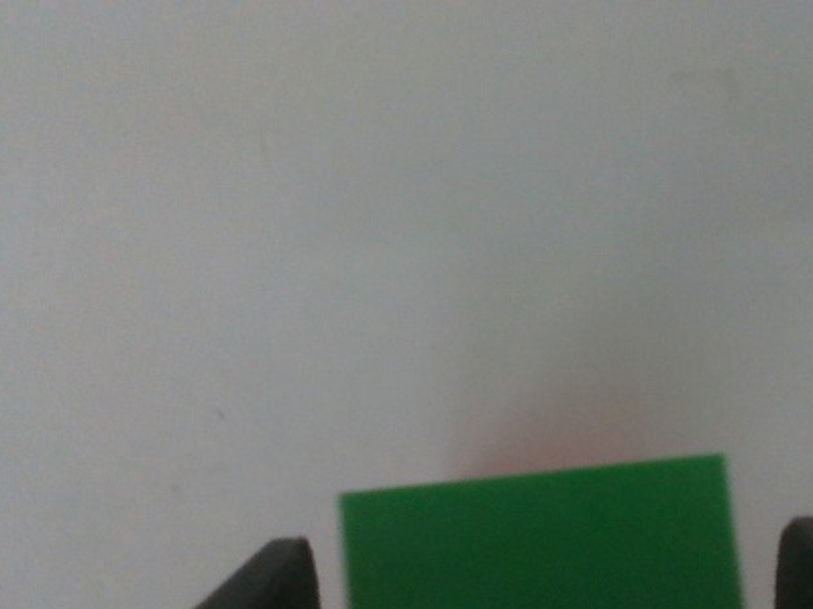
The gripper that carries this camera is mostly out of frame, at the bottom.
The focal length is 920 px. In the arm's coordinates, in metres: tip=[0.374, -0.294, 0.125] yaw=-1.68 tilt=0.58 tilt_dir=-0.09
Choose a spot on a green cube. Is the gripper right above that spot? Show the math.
Green cube: pixel (547, 597)
Where the gripper would land: (564, 591)
Offset right in the picture: about -0.002 m
Offset up in the picture: about -0.001 m
Picture right, in the arm's axes = (cos(yaw), sin(yaw)) = (cos(-1.68), sin(-1.68)) = (-0.109, -0.994)
Picture up, in the arm's axes = (-sin(yaw), cos(yaw)) = (0.994, -0.109)
Move = offset right * picture right + offset up * picture up = -0.002 * (-0.109, -0.994) + (-0.001) * (0.994, -0.109) = (-0.001, 0.002) m
Target = tip + move = (0.374, -0.294) + (-0.001, 0.002) = (0.373, -0.292) m
Length of the move = sqrt((-0.001)^2 + 0.002^2) = 0.002 m
Lined up (within 0.02 m)? 0.002 < 0.02, so yes
